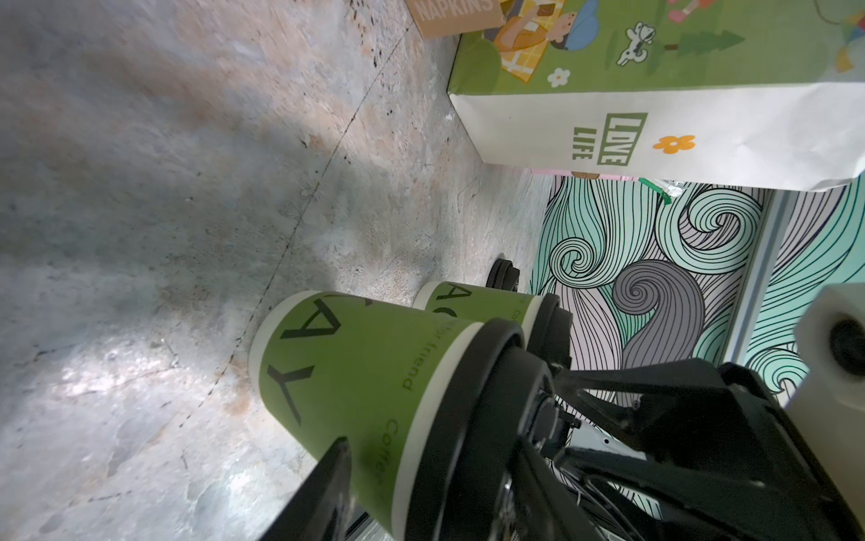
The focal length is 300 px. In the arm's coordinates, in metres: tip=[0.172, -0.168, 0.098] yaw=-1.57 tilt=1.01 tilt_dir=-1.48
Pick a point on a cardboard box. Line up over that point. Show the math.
Cardboard box: at (443, 17)
Going straight down, the gripper lands at: (288, 375)
Gap right in the picture ≈ 0.138 m
Gap up in the picture ≈ 0.149 m
Picture right, in the arm's axes = (cos(yaw), sin(yaw)) = (cos(-1.57), sin(-1.57)) = (0.001, -1.000)
Picture up, in the arm's axes = (-sin(yaw), cos(yaw)) = (1.000, 0.001)
Move = gap right * picture right + gap up * picture up = 0.138 * (0.001, -1.000) + 0.149 * (1.000, 0.001) = (0.149, -0.138) m
Goal = tip + move = (0.172, -0.168) + (0.149, -0.138) = (0.321, -0.306) m
Length of the move = sqrt(0.149^2 + (-0.138)^2) = 0.203 m
Lined up before moving (within 0.02 m)? 0.203 >= 0.02, so no
